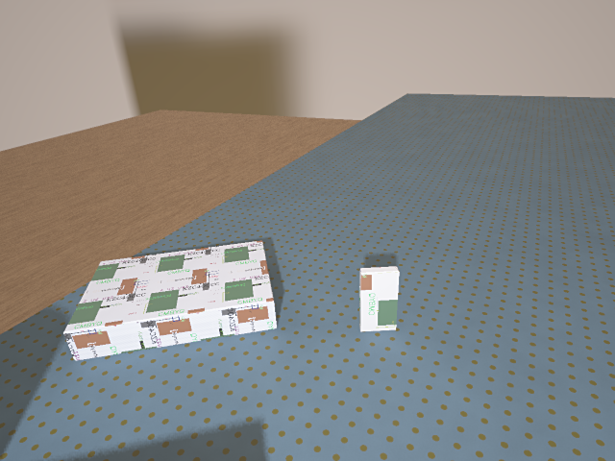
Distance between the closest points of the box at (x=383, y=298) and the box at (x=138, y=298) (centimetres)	7 cm
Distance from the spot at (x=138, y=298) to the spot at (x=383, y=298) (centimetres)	22 cm
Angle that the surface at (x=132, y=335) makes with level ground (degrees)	90 deg
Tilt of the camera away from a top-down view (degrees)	63 deg
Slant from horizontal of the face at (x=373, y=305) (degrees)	90 deg
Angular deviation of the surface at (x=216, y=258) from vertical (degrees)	90 deg
